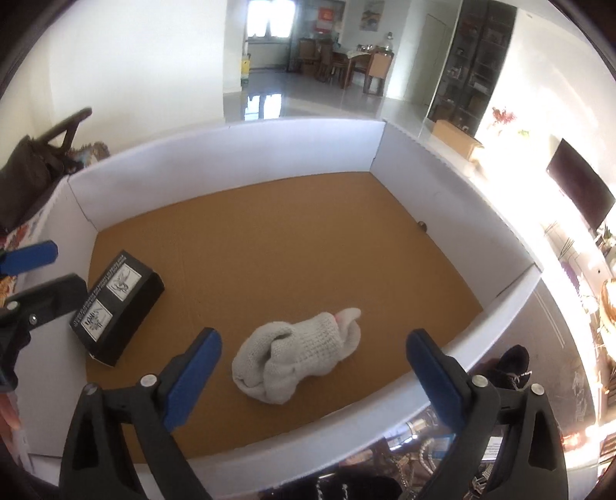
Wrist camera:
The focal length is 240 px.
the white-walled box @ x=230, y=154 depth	27 cm.
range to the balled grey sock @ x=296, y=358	14 cm.
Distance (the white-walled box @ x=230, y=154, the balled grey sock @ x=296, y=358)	25 cm.
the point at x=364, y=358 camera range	20 cm.
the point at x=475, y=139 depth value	191 cm.
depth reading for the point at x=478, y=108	182 cm.
